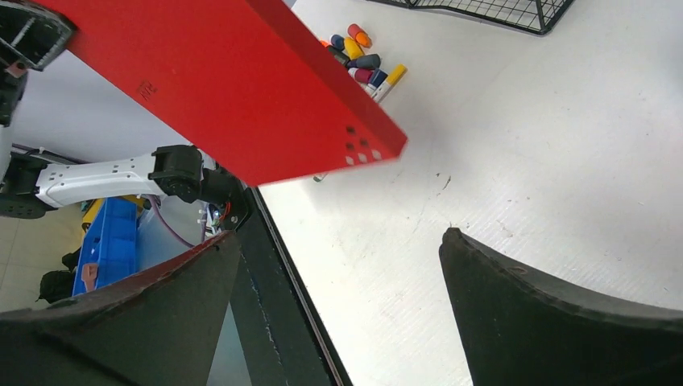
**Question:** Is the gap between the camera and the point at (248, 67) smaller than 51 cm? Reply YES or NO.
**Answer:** YES

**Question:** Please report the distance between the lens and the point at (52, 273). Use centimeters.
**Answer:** 231.8 cm

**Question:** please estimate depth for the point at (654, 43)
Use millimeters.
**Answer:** 297 mm

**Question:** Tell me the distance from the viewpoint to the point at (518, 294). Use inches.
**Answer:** 3.3 in

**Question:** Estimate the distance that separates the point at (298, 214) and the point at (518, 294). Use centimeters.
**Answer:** 46.6 cm

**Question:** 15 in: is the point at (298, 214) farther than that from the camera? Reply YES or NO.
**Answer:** YES

